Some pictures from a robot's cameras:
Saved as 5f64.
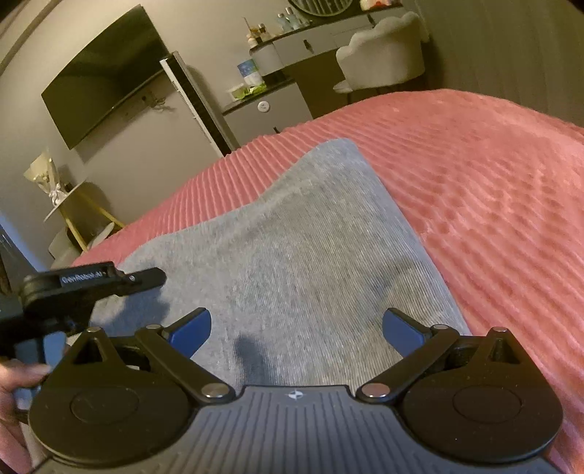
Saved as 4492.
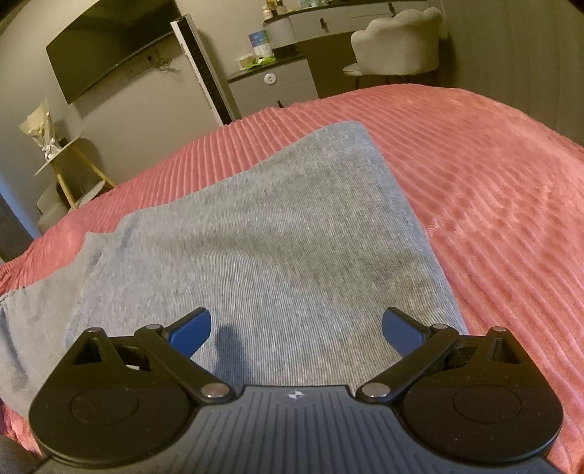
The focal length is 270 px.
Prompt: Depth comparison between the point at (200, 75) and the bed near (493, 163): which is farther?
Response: The point at (200, 75).

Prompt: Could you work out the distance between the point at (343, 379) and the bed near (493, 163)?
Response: 22 centimetres.

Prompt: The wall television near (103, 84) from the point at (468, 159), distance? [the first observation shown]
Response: 195 centimetres.

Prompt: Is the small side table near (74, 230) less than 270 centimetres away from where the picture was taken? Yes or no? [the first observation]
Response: Yes.

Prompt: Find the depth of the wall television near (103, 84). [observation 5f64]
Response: 117 centimetres.

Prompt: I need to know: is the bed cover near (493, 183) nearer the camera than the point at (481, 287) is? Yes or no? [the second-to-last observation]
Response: No.

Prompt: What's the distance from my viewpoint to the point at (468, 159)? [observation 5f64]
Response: 20 centimetres.

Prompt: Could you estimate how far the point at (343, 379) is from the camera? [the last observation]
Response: 12 centimetres.

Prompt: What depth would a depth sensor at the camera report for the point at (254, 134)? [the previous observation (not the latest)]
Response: 124 centimetres.

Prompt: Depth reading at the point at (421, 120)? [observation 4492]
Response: 28 centimetres.

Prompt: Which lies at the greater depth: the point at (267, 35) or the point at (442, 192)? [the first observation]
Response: The point at (267, 35).

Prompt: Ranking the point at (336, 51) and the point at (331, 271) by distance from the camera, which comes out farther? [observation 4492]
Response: The point at (336, 51).

